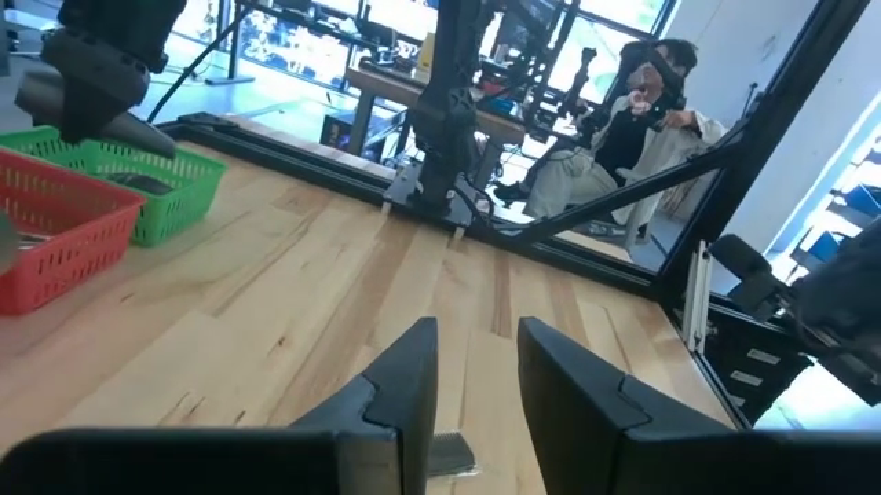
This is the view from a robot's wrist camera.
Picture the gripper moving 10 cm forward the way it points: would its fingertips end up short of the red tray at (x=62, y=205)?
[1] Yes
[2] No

[1] Yes

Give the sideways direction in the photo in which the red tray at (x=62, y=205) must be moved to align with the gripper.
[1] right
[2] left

[1] right

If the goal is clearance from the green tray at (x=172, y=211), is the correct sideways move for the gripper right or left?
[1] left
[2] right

[2] right

